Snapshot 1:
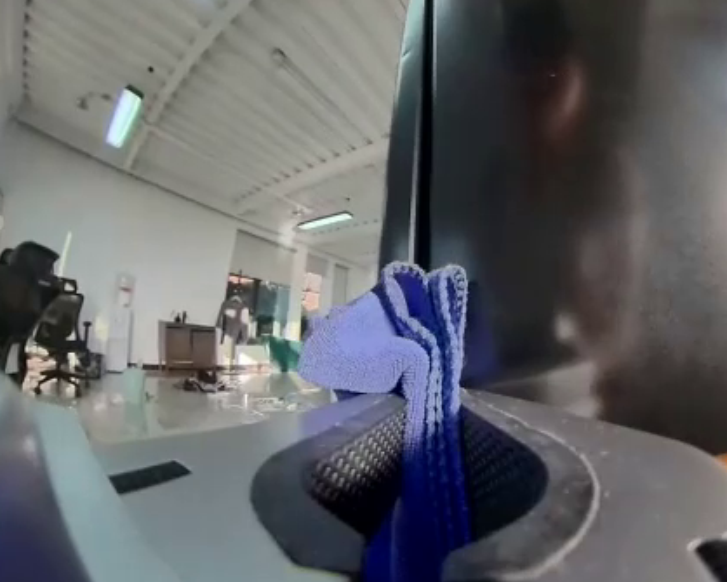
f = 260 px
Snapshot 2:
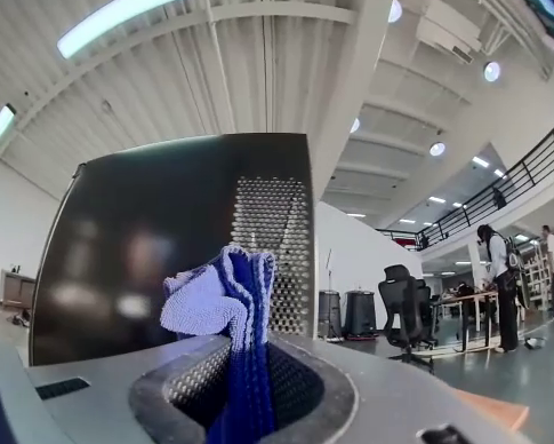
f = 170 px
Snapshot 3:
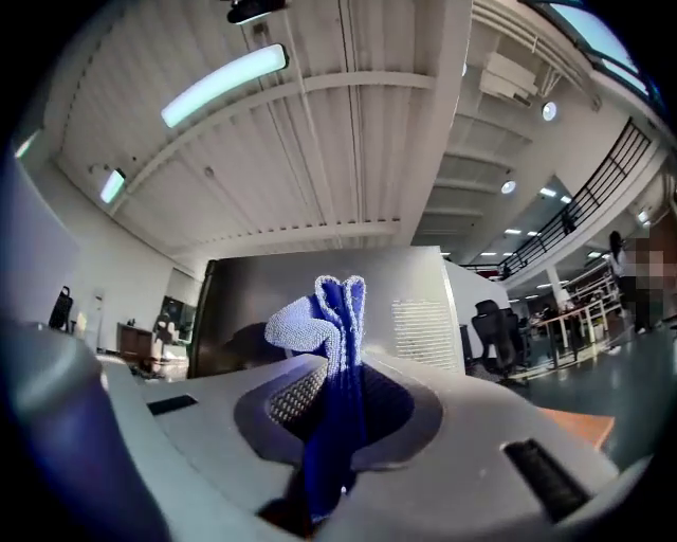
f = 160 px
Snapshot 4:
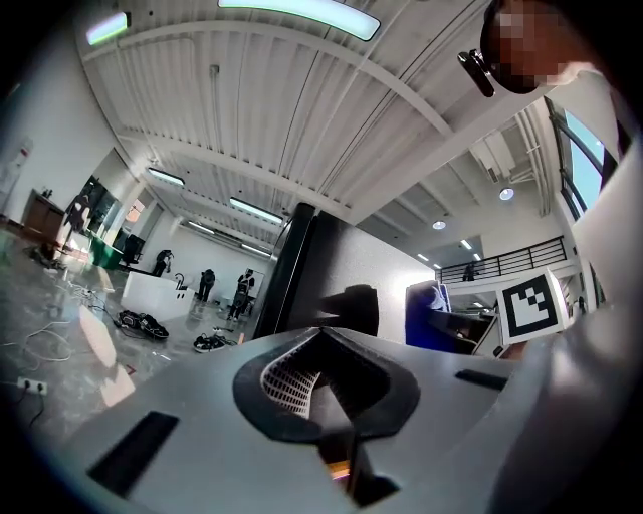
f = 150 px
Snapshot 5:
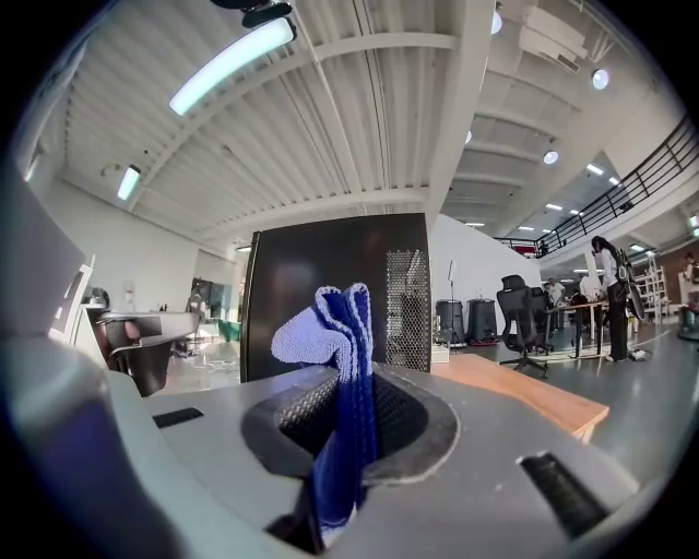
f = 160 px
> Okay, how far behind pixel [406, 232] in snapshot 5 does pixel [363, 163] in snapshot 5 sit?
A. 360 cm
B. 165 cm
B
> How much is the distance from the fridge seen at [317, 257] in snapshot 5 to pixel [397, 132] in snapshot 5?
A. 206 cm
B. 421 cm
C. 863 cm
A
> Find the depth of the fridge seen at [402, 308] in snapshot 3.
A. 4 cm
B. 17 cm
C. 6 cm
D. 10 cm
B
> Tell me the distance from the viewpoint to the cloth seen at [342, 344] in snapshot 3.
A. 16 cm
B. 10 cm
B
